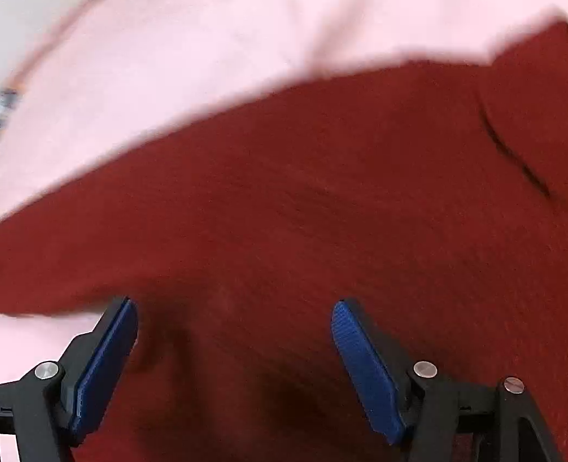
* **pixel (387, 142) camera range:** 16.3 cm
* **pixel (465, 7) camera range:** 20.4 cm
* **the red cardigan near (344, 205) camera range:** 15.3 cm
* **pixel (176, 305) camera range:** 15.2 cm
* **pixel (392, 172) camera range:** 15.5 cm
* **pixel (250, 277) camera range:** 14.7 cm
